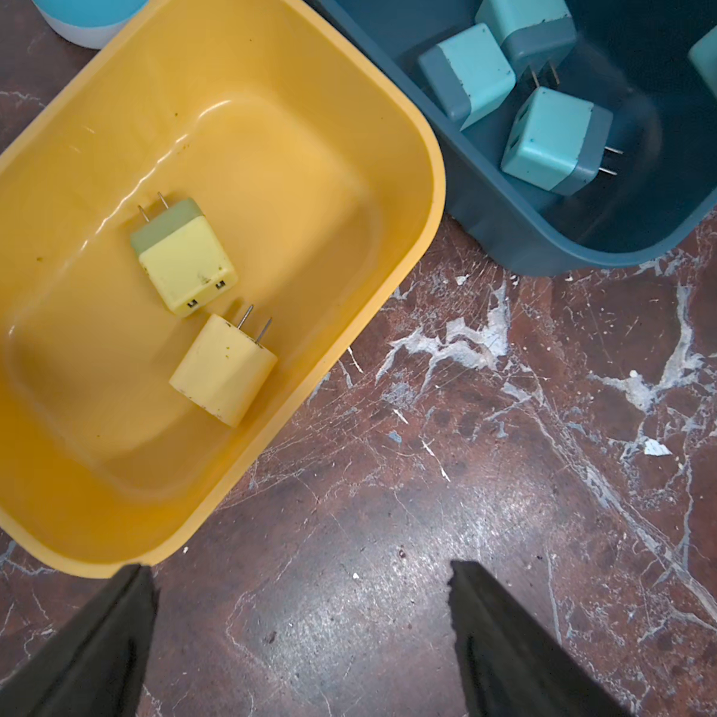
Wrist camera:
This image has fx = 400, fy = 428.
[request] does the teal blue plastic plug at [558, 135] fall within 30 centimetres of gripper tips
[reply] yes
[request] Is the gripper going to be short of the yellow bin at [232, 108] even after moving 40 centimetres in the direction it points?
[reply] no
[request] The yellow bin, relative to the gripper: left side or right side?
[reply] left
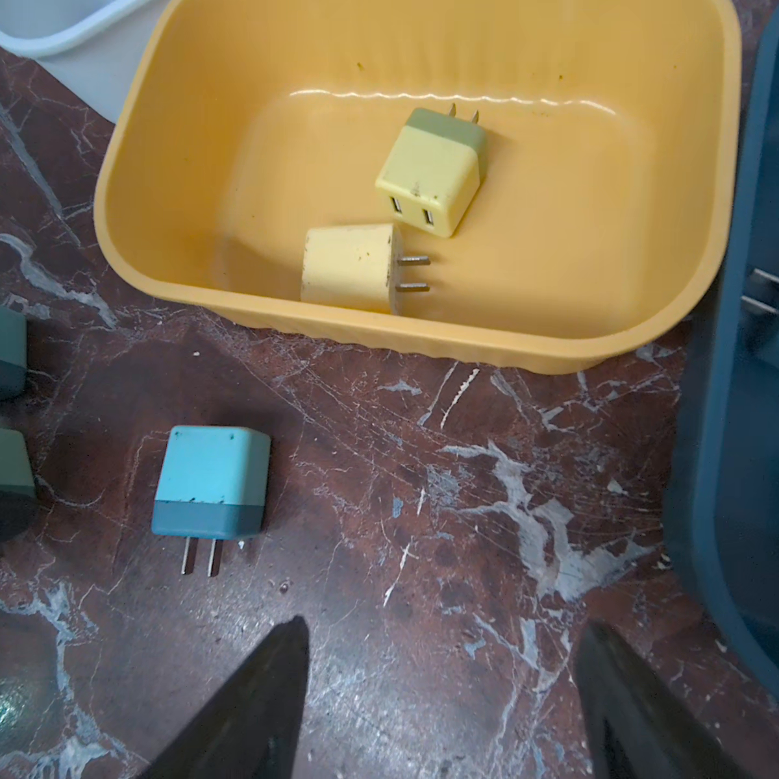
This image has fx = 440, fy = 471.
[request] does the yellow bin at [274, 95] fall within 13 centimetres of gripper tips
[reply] no
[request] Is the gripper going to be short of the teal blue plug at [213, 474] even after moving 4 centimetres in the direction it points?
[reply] yes
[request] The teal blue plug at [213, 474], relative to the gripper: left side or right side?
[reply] left
